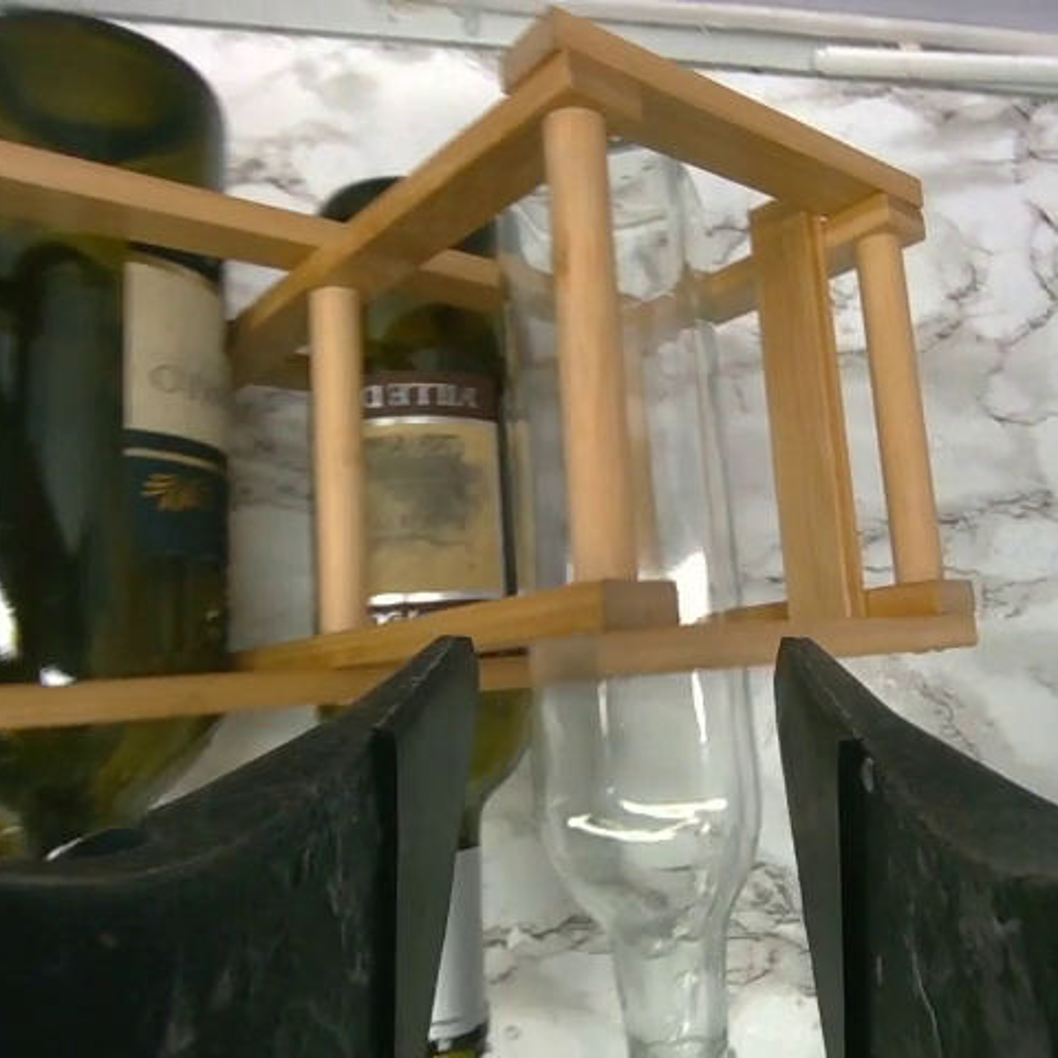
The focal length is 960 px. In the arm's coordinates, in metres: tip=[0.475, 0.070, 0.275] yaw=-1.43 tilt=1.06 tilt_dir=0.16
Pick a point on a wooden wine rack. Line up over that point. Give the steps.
Wooden wine rack: pixel (598, 89)
Where the gripper would land: (640, 663)
Error right in the image: about -0.008 m
Error up in the image: about 0.114 m
Image right, in the arm's axes = (cos(yaw), sin(yaw)) = (cos(-1.43), sin(-1.43)) = (0.140, -0.990)
Image up, in the arm's axes = (-sin(yaw), cos(yaw)) = (0.990, 0.140)
Move = error right * image right + error up * image up = -0.008 * (0.140, -0.990) + 0.114 * (0.990, 0.140) = (0.112, 0.024) m
Target = tip + move = (0.475, 0.070) + (0.112, 0.024) = (0.587, 0.094) m
Distance to move = sqrt(0.112^2 + 0.024^2) = 0.115 m
Lined up already (within 0.02 m)? 0.115 >= 0.02, so no
